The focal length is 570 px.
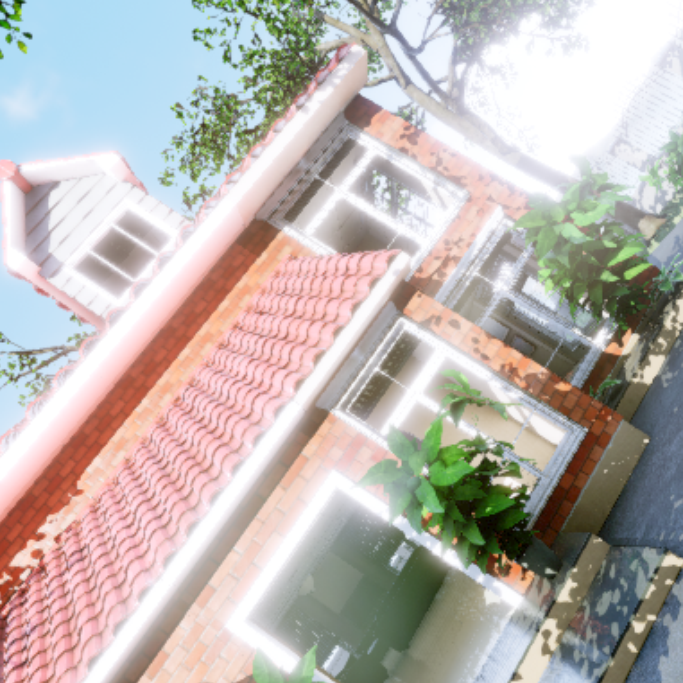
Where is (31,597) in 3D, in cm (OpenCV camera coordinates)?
(-363, 308, 722)

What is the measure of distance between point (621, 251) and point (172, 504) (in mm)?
6037

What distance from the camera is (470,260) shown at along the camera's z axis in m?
8.69

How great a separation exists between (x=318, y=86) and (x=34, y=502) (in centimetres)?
761

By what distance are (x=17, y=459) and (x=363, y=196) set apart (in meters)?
8.00

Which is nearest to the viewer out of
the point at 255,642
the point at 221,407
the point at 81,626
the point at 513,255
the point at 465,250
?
the point at 255,642

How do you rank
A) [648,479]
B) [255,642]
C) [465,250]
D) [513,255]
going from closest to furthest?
[648,479] → [255,642] → [465,250] → [513,255]

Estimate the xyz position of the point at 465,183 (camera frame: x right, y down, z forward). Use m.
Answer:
(2.02, -2.50, 9.16)

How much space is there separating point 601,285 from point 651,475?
284 centimetres

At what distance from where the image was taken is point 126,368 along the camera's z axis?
28.2 ft

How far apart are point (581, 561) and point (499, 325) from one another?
9.51m

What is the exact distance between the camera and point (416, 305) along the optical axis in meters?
6.31

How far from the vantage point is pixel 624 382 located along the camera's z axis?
7123 millimetres

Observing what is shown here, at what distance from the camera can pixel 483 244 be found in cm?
875

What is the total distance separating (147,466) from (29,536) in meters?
2.20

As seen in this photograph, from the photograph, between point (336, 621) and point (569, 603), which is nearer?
point (569, 603)

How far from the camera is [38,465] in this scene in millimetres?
8124

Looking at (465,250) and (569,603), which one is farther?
(465,250)

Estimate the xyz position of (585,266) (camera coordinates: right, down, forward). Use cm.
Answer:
(314, -96, 706)

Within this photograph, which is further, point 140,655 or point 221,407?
point 221,407

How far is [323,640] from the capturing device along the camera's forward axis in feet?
52.6

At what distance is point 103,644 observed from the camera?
526cm

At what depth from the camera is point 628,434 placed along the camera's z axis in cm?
561
